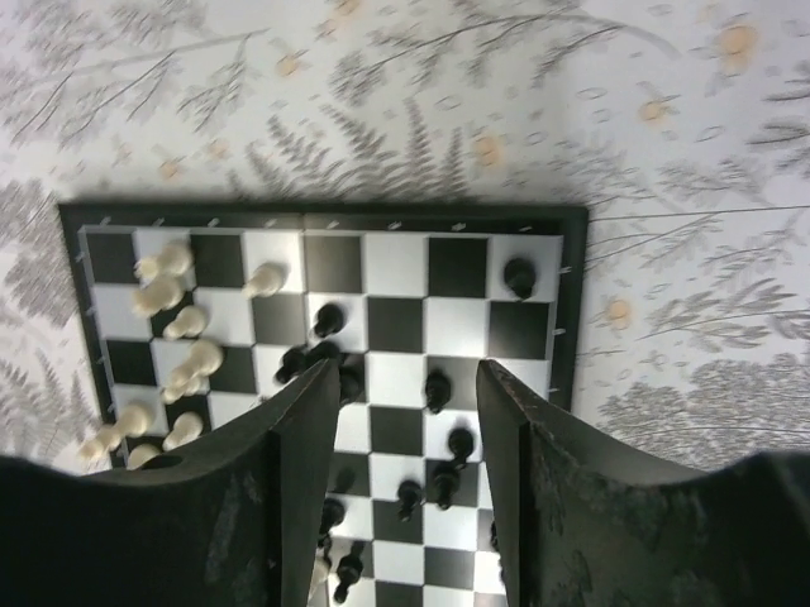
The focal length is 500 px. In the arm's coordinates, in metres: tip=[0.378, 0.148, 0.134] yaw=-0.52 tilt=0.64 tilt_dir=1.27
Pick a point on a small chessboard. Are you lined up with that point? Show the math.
Small chessboard: at (414, 272)
Where the gripper would land if it went straight down: (441, 294)
Error right in the image ~ -0.014 m
Error up in the image ~ 0.012 m
Image right, in the arm's axes = (cos(yaw), sin(yaw)) = (cos(-0.52), sin(-0.52)) = (0.868, -0.497)
Image up, in the arm's axes = (-sin(yaw), cos(yaw)) = (0.497, 0.868)
Move = error right * image right + error up * image up = -0.014 * (0.868, -0.497) + 0.012 * (0.497, 0.868) = (-0.006, 0.017) m
Target = tip + move = (0.378, 0.148) + (-0.006, 0.017) = (0.372, 0.165) m
Length of the move = sqrt((-0.006)**2 + 0.017**2) = 0.018 m
Lined up (within 0.02 m)? 0.018 < 0.02, so yes
